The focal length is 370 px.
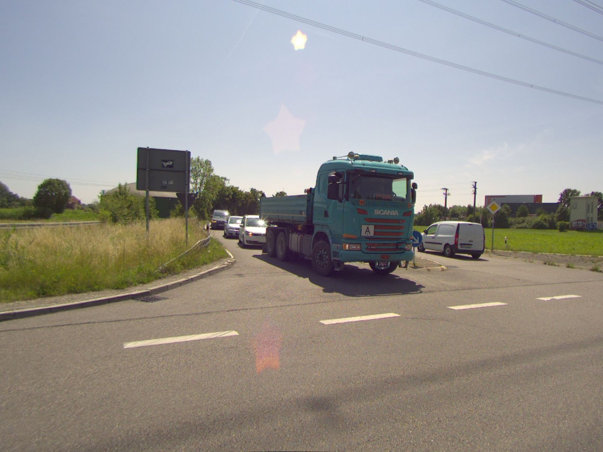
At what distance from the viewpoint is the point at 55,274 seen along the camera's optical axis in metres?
7.36

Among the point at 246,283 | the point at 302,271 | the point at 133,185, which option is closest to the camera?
the point at 246,283

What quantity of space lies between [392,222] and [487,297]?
308 centimetres

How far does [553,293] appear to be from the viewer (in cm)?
922

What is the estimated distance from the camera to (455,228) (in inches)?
726

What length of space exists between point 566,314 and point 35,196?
259 feet

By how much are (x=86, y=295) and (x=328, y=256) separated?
6.10m

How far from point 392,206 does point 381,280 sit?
6.61ft

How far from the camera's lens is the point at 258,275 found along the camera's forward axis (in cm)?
1036

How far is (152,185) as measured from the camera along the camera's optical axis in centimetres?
1442

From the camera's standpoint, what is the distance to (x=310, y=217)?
11666 millimetres

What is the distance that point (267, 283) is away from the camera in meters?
9.28

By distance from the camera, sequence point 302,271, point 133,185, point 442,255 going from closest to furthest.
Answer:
point 302,271 < point 133,185 < point 442,255

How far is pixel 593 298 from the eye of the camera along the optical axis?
28.4 feet

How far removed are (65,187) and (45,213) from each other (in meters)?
6.14

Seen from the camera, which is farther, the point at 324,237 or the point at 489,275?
the point at 489,275

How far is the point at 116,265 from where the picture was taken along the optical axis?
9.08 metres

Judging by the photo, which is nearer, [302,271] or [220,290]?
[220,290]

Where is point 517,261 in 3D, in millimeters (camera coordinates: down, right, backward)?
(1535, 9835, -17170)

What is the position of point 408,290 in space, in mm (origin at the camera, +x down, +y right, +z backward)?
(1497, 2589, -9039)

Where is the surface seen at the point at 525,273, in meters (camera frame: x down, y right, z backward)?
(1.54, 7.56, -12.74)

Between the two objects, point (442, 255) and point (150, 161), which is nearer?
point (150, 161)

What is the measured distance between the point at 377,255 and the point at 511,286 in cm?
365
